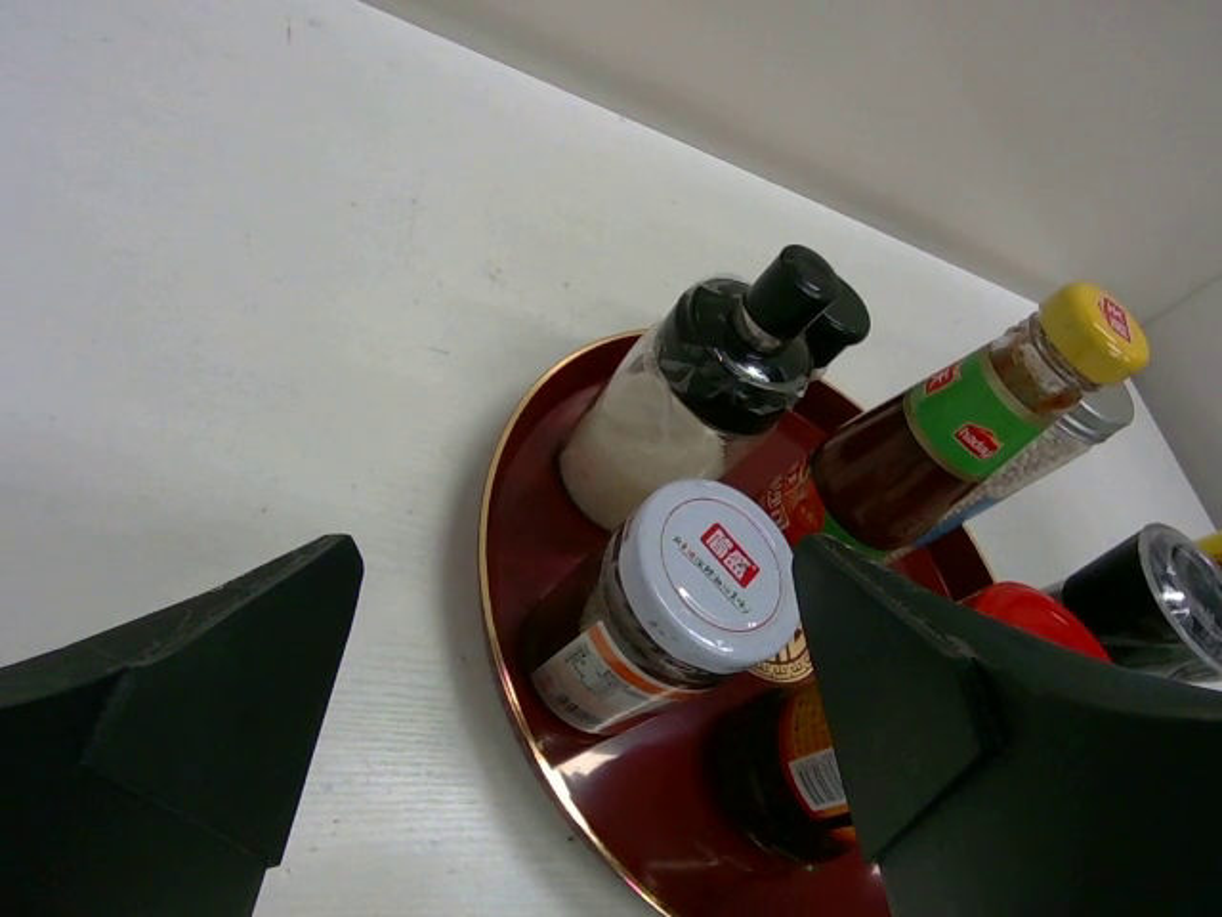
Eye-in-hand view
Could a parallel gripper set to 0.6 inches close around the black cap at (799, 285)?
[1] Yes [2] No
[2] No
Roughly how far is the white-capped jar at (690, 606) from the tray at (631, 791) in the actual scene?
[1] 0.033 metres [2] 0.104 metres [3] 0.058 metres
[2] 0.104 metres
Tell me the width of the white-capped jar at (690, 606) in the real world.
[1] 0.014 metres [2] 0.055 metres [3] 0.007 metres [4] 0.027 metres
[2] 0.055 metres
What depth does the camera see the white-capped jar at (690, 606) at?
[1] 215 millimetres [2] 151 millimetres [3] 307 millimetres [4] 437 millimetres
[1] 215 millimetres
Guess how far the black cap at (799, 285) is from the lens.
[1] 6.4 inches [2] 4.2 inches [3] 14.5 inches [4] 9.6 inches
[4] 9.6 inches
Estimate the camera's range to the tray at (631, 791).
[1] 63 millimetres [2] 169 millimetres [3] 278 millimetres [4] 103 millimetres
[3] 278 millimetres
